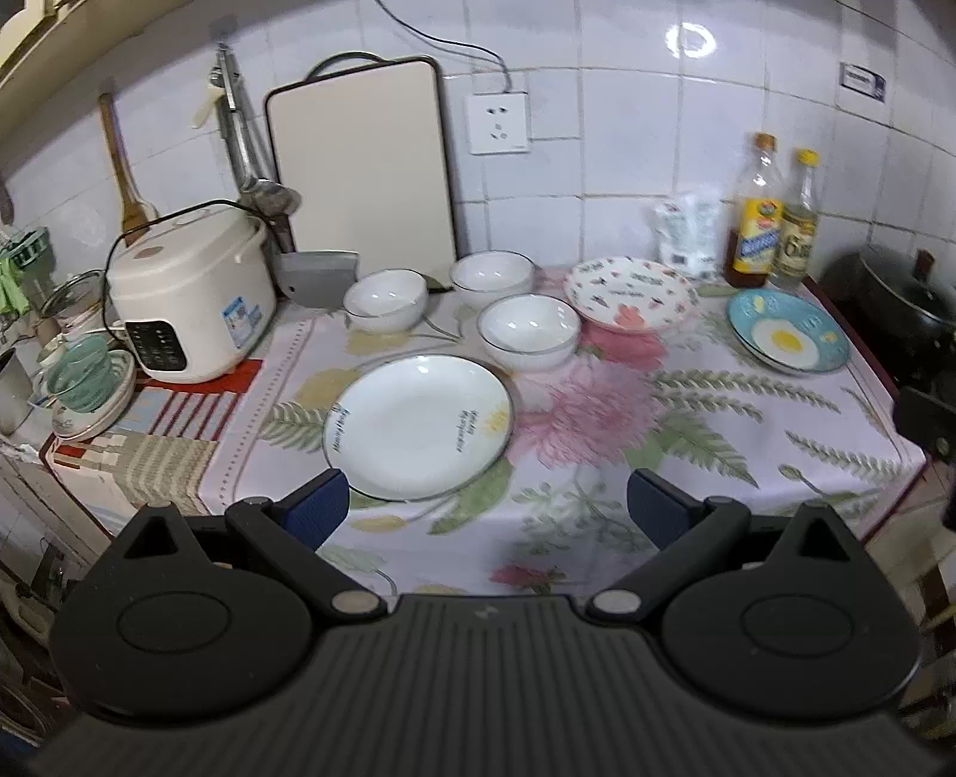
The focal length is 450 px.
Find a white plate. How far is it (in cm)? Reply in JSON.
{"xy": [419, 424], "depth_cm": 49.4}
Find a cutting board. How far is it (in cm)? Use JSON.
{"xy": [357, 138], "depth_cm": 57.0}
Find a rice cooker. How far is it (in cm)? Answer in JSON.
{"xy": [190, 290], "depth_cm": 48.7}
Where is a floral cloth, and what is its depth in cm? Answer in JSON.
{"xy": [682, 403], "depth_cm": 47.7}
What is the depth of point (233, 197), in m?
0.65
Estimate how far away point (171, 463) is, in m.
0.47
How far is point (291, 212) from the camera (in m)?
0.64
